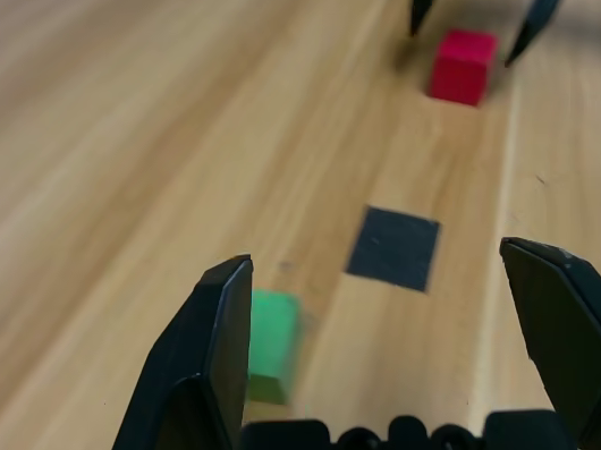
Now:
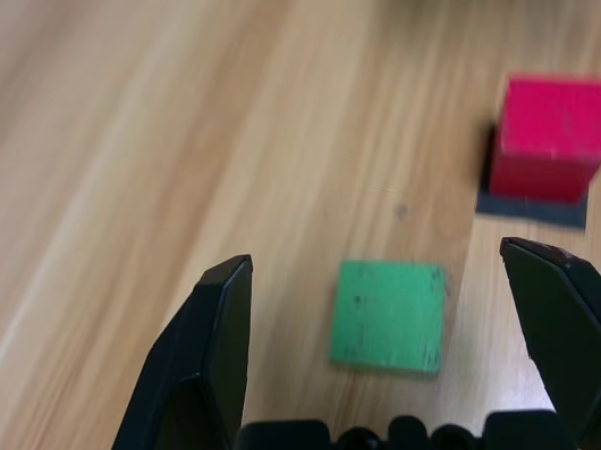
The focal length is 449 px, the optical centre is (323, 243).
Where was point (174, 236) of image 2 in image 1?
[85, 265]
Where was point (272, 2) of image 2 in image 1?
[215, 102]
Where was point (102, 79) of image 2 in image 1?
[56, 137]
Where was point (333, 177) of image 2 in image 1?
[235, 234]
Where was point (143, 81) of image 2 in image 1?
[92, 142]
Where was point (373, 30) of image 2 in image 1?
[290, 132]
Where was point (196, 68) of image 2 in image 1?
[140, 139]
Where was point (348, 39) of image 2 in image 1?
[269, 135]
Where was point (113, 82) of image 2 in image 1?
[66, 140]
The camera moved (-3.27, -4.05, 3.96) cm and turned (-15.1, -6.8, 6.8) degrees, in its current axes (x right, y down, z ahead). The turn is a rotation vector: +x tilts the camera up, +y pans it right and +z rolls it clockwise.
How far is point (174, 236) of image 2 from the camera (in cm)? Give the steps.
Same point in image 1: (85, 265)
Lens distortion: small
With the camera's turn undone = (85, 265) rotated by (15.1, 6.8, -6.8) degrees = (144, 172)
Disparity in y = 172 − 236 = -64 px
Pixels from centre = 172 − 243 = -71 px
Depth = (focal length × move down − pixels from centre × move ahead) / disparity = (449 × (-4.05) − (-71) × 3.96) / (-64) = (-1818.45 − (-281.16)) / (-64) = -1537.29 / (-64) = 24.0 cm
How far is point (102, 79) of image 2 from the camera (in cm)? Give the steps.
Same point in image 1: (56, 137)
Lens distortion: small
With the camera's turn undone = (56, 137) rotated by (15.1, 6.8, -6.8) degrees = (86, 44)
Disparity in y = 44 − 79 = -35 px
Pixels from centre = 44 − 243 = -199 px
Depth = (focal length × move down − pixels from centre × move ahead) / disparity = (449 × (-4.05) − (-199) × 3.96) / (-35) = (-1818.45 − (-788.04)) / (-35) = -1030.41 / (-35) = 29.4 cm
